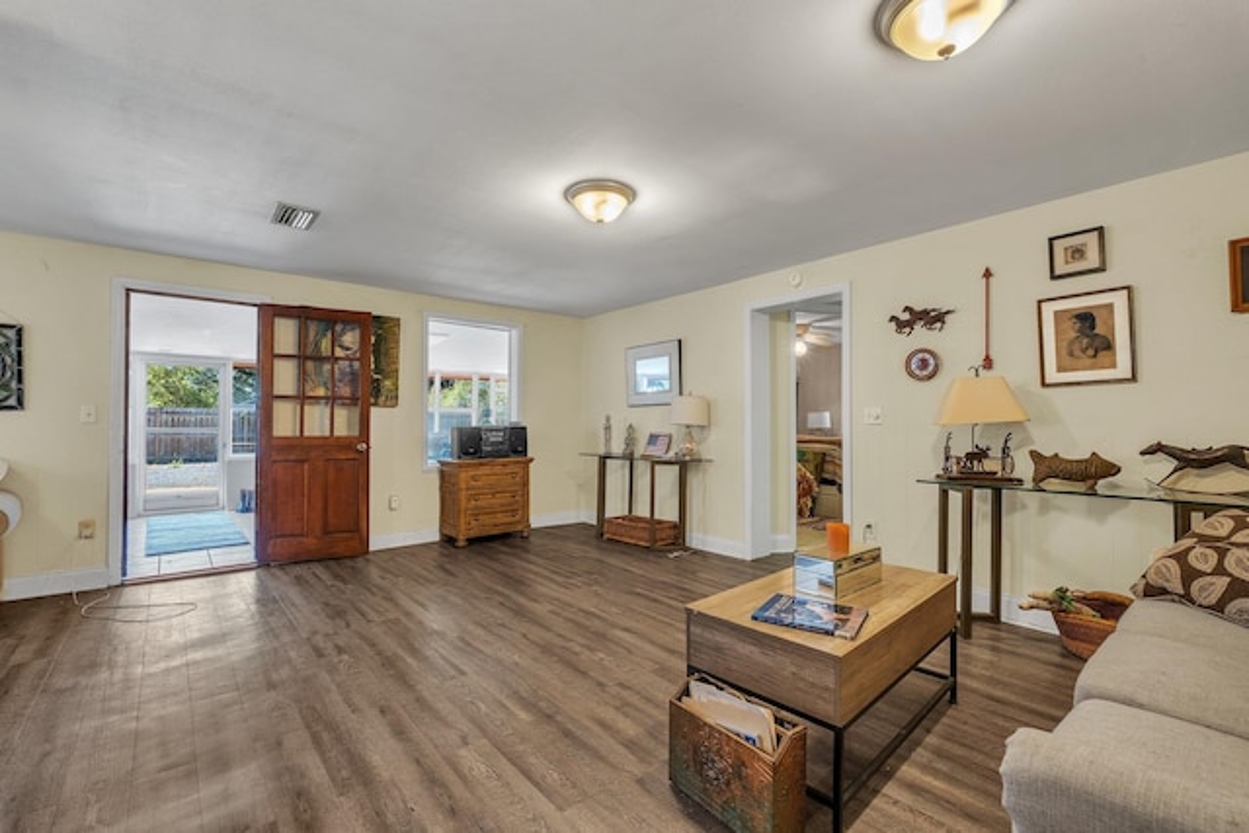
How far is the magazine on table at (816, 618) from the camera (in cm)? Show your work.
Edge pixels: (758, 606), (862, 626)
True size ≈ 32.6 cm
Size in pixels = √((862 − 758)² + (626 − 606)²) = 106 px
Focal length ≈ 550 px
Distance from the camera = focal length × true size / size in pixels = 550 × 32.6 / 106 = 169.2 cm
